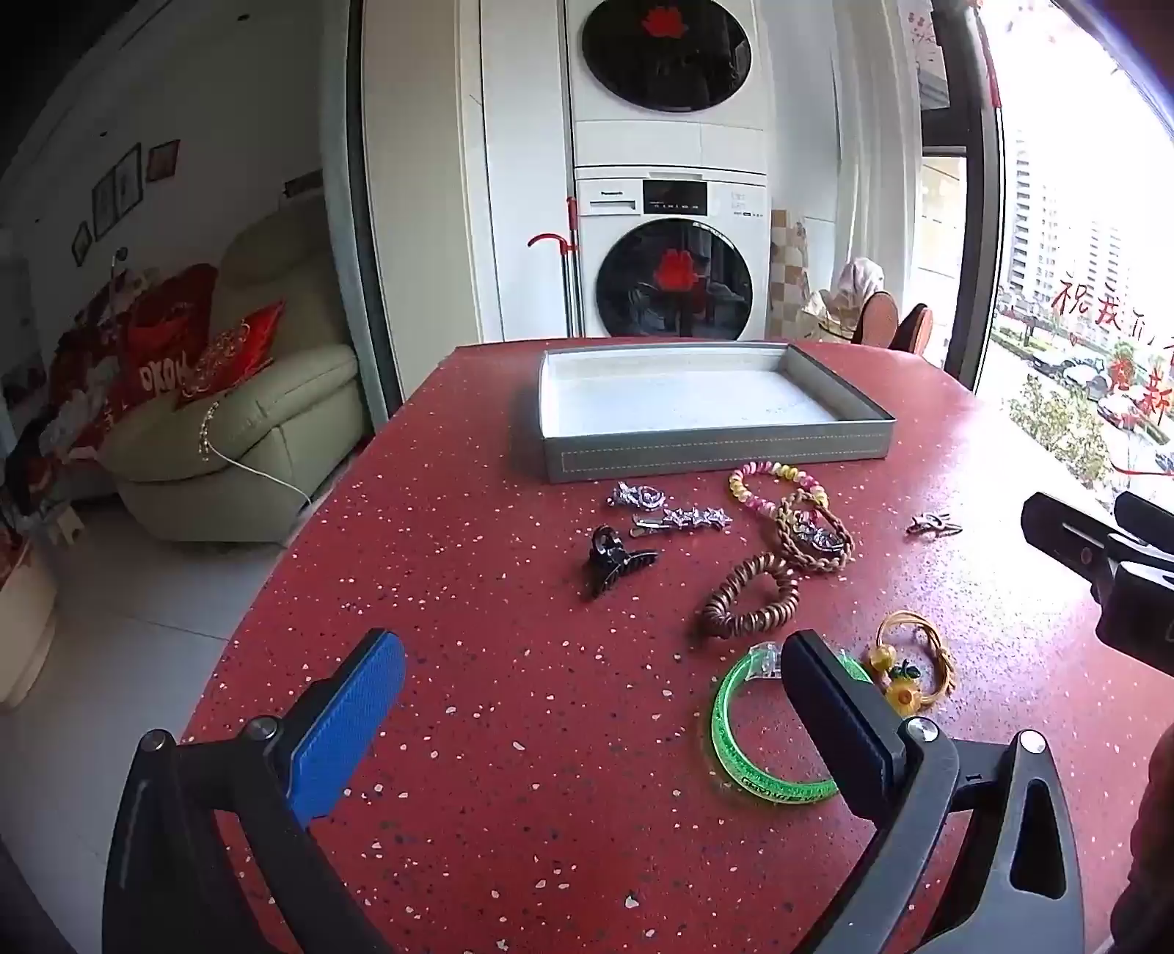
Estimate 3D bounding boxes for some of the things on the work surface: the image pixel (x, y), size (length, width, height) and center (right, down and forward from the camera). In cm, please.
- black hair claw clip: [609, 561]; [3.9, 2.2, 2.2]; [1.6, 4.2, 23.8] cm

